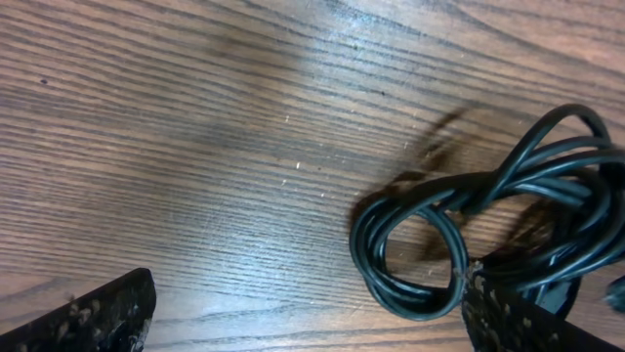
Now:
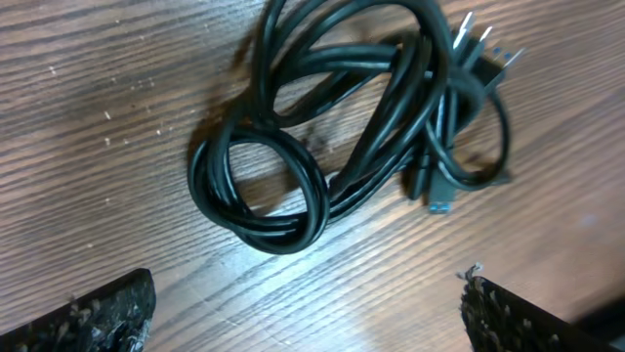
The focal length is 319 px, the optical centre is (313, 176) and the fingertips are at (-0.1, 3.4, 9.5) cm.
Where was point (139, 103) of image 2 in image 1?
[325, 168]
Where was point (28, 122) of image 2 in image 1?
[240, 142]
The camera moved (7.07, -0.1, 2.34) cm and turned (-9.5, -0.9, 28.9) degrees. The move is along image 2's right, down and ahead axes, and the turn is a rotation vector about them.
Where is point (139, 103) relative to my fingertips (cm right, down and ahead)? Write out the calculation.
In image 1: (325, 168)
Lens distortion: small
With the camera's turn undone = (325, 168) rotated by (9.5, 0.9, -28.9) degrees = (311, 110)
Parallax in x = 311 - 139 = 172 px
Pixels from centre = 311 - 313 = -2 px
Depth = (focal length · move right - pixels from centre · move ahead) / parallax = (319 · 7.07 - (-2) · 2.34) / 172 = (2255.33 - (-4.68)) / 172 = 2260.01 / 172 = 13.1 cm
Right of the camera = (x - centre x) · depth / focal length = (139 - 313) · 13.1 / 319 = -7.1 cm
Down from the camera = (y - centre y) · depth / focal length = (103 - 176) · 13.1 / 319 = -3.0 cm
Offset = (right, down, depth) - fingertips = (-7.1, -3.0, 13.1) - (-0.1, 3.4, 9.5) = (-7.0, -6.4, 3.6) cm
Is that point where the fingertips would close? no
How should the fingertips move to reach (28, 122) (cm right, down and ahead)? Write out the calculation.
In image 1: (240, 142)
Lens distortion: small
With the camera's turn undone = (240, 142) rotated by (9.5, 0.9, -28.9) degrees = (223, 129)
Parallax in x = 223 - 28 = 195 px
Pixels from centre = 223 - 313 = -90 px
Depth = (focal length · move right - pixels from centre · move ahead) / parallax = (319 · 7.07 - (-90) · 2.34) / 195 = (2255.33 - (-210.6)) / 195 = 2465.93 / 195 = 12.6 cm
Right of the camera ≈ -11.4 cm
Down from the camera ≈ -2.2 cm
Offset = (right, down, depth) - fingertips = (-11.4, -2.2, 12.6) - (-0.1, 3.4, 9.5) = (-11.3, -5.6, 3.1) cm
Is that point where the fingertips would close? no
